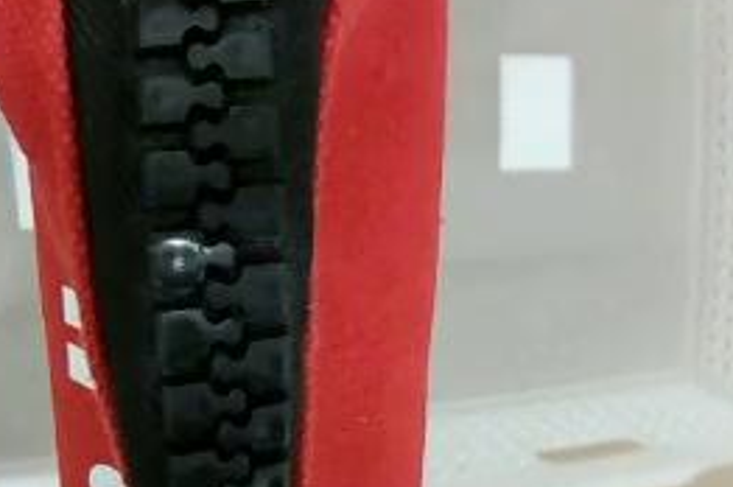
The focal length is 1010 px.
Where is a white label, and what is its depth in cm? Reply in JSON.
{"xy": [538, 85], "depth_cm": 42.5}
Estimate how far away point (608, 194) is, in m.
0.447
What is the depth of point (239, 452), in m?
0.101
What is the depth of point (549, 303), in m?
0.454
